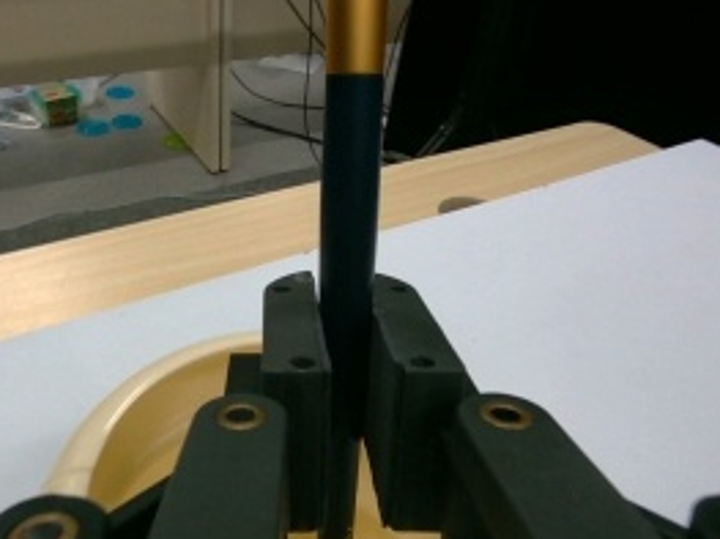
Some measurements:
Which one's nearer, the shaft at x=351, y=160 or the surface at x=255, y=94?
The shaft at x=351, y=160
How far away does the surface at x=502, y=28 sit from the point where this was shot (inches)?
~49.9 in
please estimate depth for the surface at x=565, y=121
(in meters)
~1.276 m
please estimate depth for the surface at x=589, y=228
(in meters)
~0.406 m
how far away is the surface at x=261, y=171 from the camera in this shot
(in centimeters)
~175.8 cm
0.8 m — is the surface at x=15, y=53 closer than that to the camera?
Nope
